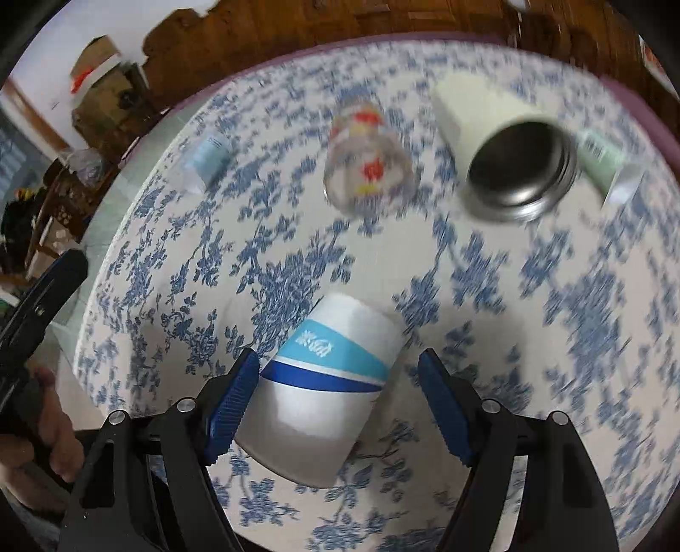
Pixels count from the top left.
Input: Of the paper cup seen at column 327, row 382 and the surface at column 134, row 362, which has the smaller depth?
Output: The paper cup seen at column 327, row 382
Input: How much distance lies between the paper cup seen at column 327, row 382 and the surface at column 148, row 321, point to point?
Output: Around 9.6 inches
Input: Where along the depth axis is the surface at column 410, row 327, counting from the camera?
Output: Around 6.3 inches
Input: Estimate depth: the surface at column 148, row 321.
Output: Around 9.1 inches
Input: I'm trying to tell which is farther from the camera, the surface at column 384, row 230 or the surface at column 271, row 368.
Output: The surface at column 384, row 230
